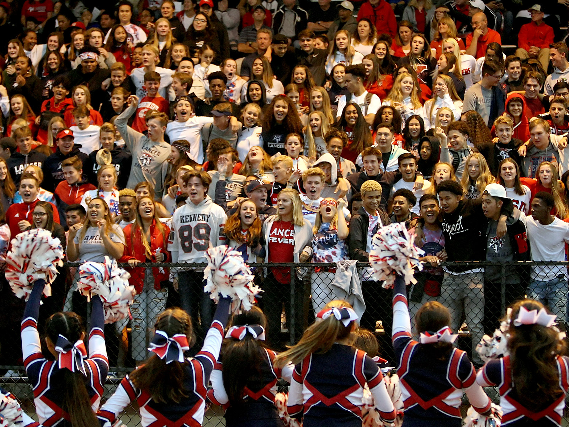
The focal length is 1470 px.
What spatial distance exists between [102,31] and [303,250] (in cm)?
1198

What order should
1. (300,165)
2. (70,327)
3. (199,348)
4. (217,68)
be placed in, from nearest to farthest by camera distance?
(70,327) < (199,348) < (300,165) < (217,68)

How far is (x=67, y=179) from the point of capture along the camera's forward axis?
16238 millimetres

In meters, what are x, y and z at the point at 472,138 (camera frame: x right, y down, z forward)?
(2.15, -0.85, 16.81)

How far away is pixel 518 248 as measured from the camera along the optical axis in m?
12.9

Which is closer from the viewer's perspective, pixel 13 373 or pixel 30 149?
pixel 13 373

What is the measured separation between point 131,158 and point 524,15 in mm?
9274

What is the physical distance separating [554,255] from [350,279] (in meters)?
2.38

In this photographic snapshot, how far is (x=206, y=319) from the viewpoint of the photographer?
12.4 m

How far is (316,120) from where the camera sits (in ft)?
57.1

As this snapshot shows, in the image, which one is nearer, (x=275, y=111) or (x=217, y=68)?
(x=275, y=111)

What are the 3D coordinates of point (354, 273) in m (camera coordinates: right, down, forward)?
(0.55, 0.47, 11.65)

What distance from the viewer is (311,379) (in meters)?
8.09

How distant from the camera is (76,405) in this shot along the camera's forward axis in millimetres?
7596

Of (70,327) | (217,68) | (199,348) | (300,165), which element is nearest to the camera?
(70,327)

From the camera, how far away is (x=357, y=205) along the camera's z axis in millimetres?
14210

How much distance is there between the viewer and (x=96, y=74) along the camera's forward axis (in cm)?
2119

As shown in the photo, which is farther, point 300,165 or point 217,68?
point 217,68

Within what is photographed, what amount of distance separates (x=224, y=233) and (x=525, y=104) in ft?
20.8

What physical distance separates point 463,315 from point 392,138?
427 cm

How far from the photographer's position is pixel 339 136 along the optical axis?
54.2ft

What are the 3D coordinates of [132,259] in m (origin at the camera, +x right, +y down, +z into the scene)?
(-1.36, 0.41, 13.24)

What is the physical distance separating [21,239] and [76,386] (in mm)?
1447
